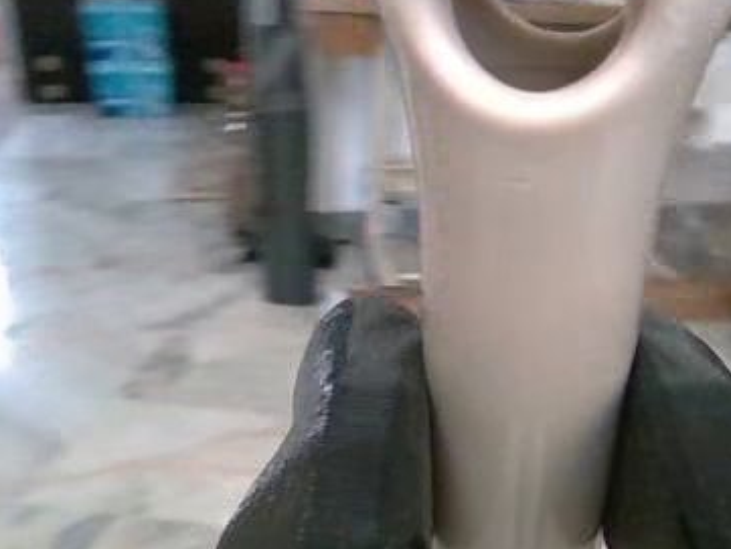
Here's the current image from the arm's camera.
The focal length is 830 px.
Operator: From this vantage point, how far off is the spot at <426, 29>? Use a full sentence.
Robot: By my estimate, the spot at <426, 29> is 6.2 cm from the camera.
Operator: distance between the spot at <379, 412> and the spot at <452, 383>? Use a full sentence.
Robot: Taking depth into account, the spot at <379, 412> and the spot at <452, 383> are 0.8 cm apart.
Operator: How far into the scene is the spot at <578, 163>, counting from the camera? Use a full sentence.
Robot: The spot at <578, 163> has a depth from the camera of 6.2 cm.
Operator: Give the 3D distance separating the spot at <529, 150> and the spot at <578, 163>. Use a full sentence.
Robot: The estimated distance from the spot at <578, 163> to the spot at <529, 150> is 0.4 cm.
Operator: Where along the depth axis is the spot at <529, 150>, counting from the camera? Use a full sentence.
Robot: From the lens, the spot at <529, 150> is about 6.2 cm away.
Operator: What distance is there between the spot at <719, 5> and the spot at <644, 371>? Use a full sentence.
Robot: A straight line from the spot at <719, 5> to the spot at <644, 371> would be 3.5 cm long.
